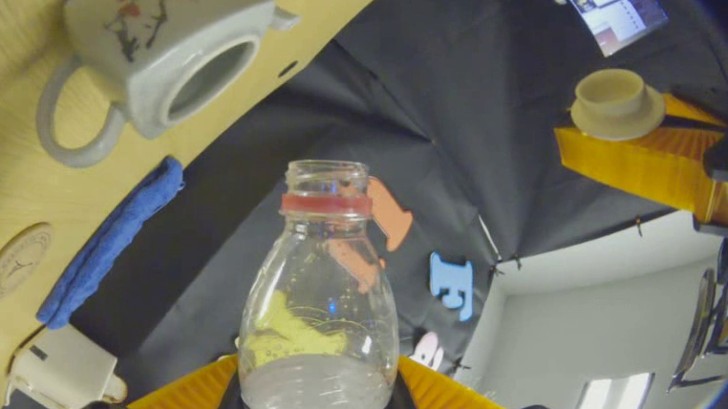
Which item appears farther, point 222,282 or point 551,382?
point 551,382

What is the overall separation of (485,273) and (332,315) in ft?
5.169

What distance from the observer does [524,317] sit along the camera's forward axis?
7.431 ft

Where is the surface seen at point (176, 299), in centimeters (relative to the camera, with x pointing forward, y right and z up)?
(56.8, -42.3, -24.5)

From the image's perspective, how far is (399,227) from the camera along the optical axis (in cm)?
108.5

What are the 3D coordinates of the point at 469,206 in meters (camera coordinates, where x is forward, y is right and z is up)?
(1.388, 0.503, -0.007)

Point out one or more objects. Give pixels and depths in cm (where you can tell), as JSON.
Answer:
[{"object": "grey-white teapot", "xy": [166, 46], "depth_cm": 6.3}, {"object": "teapot lid", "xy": [615, 104]}, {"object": "clear water bottle", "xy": [319, 319]}, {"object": "round coaster", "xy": [18, 261]}]

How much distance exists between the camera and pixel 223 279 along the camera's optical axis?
0.647m

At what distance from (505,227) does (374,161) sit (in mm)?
826

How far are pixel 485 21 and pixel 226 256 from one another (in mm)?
1003

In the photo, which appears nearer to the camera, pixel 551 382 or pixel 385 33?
pixel 385 33

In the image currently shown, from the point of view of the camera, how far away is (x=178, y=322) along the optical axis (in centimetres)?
55.7

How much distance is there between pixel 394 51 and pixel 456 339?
134.6 centimetres

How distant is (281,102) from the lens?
833 mm

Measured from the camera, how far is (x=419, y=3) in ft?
2.199

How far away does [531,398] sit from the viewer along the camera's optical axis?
1650 millimetres

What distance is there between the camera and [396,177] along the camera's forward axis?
3.597 feet

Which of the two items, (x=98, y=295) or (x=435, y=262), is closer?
(x=98, y=295)
